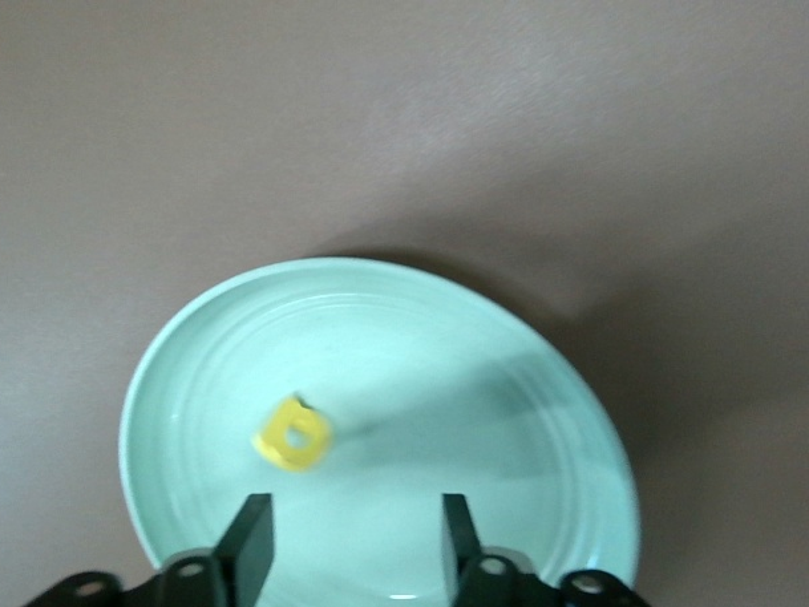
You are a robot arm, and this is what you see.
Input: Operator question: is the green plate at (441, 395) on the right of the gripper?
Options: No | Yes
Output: Yes
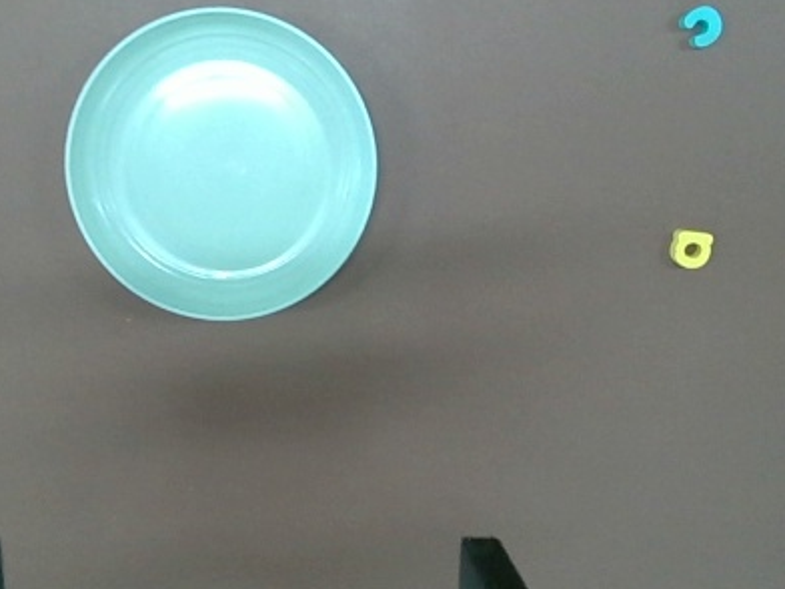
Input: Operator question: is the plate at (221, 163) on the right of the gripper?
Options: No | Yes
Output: No
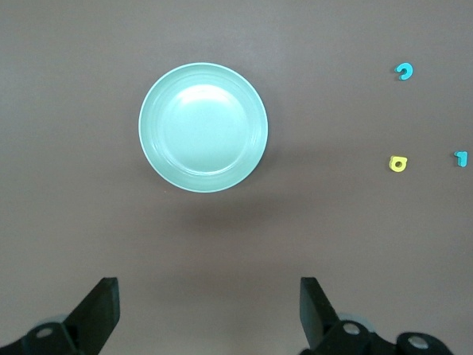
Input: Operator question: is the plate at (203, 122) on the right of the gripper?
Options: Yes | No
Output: No
